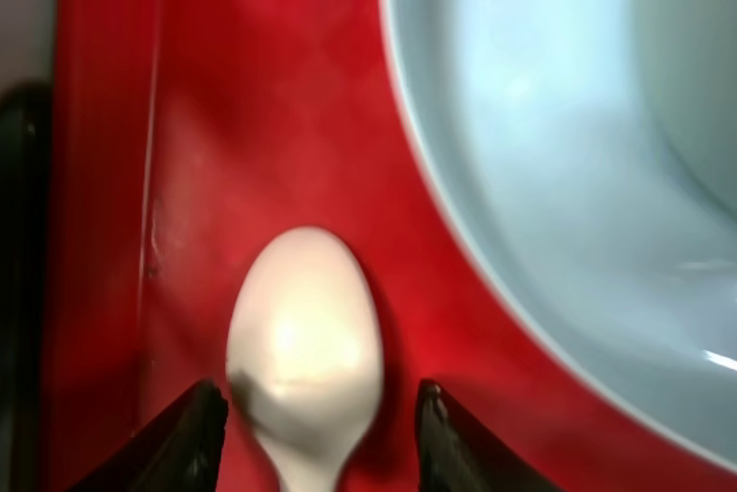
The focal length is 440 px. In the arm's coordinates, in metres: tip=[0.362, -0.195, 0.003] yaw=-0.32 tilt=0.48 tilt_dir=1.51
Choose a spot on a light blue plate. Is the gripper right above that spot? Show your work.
Light blue plate: pixel (567, 205)
Where the gripper would land: (314, 403)
Gap right in the picture ~ 0.050 m
Gap up in the picture ~ 0.042 m
Picture right, in the arm's axes = (cos(yaw), sin(yaw)) = (cos(-0.32), sin(-0.32)) = (0.949, -0.315)
Picture up, in the arm's axes = (-sin(yaw), cos(yaw)) = (0.315, 0.949)
Move = gap right * picture right + gap up * picture up = 0.050 * (0.949, -0.315) + 0.042 * (0.315, 0.949) = (0.061, 0.024) m
New position = tip + move = (0.362, -0.195) + (0.061, 0.024) = (0.423, -0.171) m
Length of the move = sqrt(0.061**2 + 0.024**2) = 0.066 m
Lined up (within 0.02 m)? 0.066 >= 0.02, so no
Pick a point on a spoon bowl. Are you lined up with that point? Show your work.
Spoon bowl: pixel (302, 328)
Where the gripper would land: (314, 403)
Gap right in the picture ~ -0.002 m
Gap up in the picture ~ 0.016 m
Picture right, in the arm's axes = (cos(yaw), sin(yaw)) = (cos(-0.32), sin(-0.32)) = (0.949, -0.315)
Picture up, in the arm's axes = (-sin(yaw), cos(yaw)) = (0.315, 0.949)
Move = gap right * picture right + gap up * picture up = -0.002 * (0.949, -0.315) + 0.016 * (0.315, 0.949) = (0.003, 0.016) m
New position = tip + move = (0.362, -0.195) + (0.003, 0.016) = (0.365, -0.179) m
Length of the move = sqrt(0.003**2 + 0.016**2) = 0.016 m
Lined up (within 0.02 m)? 0.016 < 0.02, so yes
